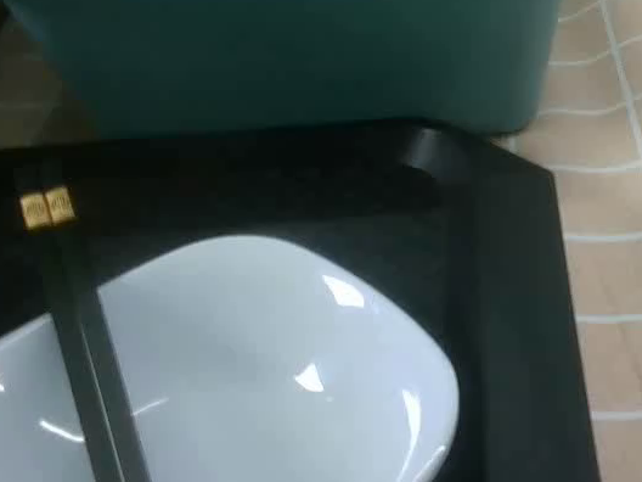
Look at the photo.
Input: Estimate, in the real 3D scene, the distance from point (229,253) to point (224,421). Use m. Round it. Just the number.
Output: 0.05
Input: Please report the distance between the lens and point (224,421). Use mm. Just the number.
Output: 306
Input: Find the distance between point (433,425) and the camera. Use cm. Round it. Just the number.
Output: 26
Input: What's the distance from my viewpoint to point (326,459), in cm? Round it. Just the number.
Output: 29
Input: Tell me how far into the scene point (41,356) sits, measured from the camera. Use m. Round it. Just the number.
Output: 0.32
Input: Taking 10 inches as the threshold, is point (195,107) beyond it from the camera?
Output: yes
